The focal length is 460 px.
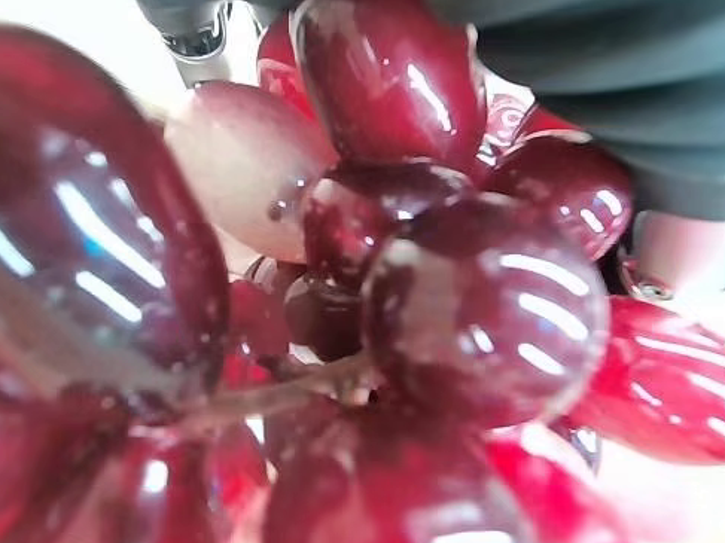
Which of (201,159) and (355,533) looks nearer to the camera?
(355,533)

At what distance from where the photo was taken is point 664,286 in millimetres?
85

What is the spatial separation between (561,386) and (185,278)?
0.133 ft

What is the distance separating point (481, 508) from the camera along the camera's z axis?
0.143ft

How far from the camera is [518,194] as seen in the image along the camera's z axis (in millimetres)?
76

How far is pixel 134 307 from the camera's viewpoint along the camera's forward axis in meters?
0.044

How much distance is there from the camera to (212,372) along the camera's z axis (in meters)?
0.052

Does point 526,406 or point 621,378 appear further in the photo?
point 621,378

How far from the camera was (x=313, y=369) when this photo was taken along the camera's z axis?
63 millimetres

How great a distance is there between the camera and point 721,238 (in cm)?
7.3

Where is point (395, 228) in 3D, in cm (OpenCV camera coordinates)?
(0.4, -0.6, 6.3)

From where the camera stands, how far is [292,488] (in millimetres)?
48

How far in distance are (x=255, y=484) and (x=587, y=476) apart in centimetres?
4.2

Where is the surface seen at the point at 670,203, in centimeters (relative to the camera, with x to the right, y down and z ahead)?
(4.7, -1.0, 7.3)

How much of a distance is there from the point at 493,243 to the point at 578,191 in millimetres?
30

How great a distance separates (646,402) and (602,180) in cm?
3.6
